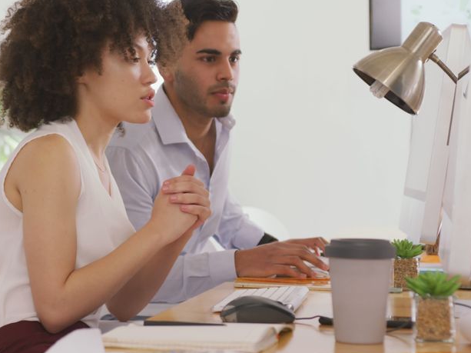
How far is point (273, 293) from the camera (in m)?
1.505
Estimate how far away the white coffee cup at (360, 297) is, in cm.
105.5
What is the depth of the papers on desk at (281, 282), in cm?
181.2
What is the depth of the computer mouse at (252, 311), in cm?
125.0
